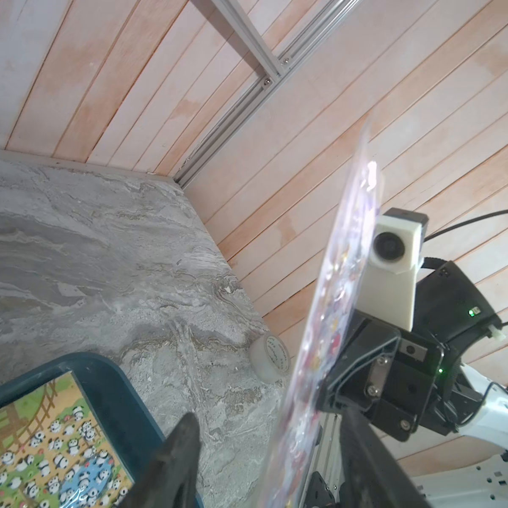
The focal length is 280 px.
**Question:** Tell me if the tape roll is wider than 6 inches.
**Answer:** nope

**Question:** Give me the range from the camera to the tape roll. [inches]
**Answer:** 23.9 inches

